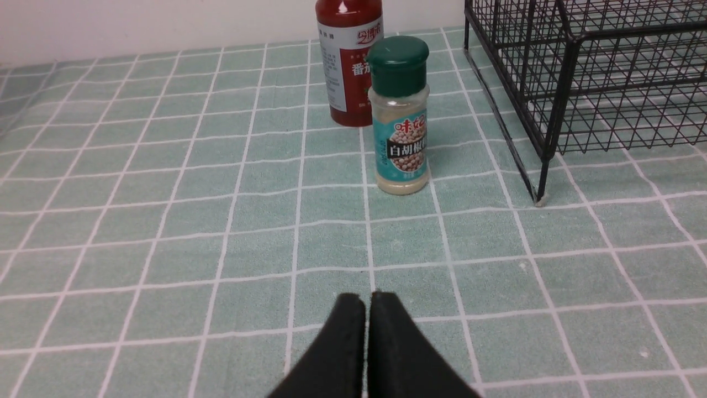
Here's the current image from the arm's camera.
The spot at (511,365) appears at a camera distance of 25.2 cm.
Measured from the camera, the farther of the shaker located at (400,121) and the spot at (313,80) is the spot at (313,80).
From the camera's viewpoint, the farther of the spot at (26,113) and the spot at (260,255) is the spot at (26,113).
Between the spot at (451,27) and the spot at (517,331), the one more in the foreground is the spot at (517,331).
The camera is separated from the spot at (310,199) by 35.7 cm.
The estimated distance from the shaker located at (400,121) to the spot at (451,27) is 29.3 cm.
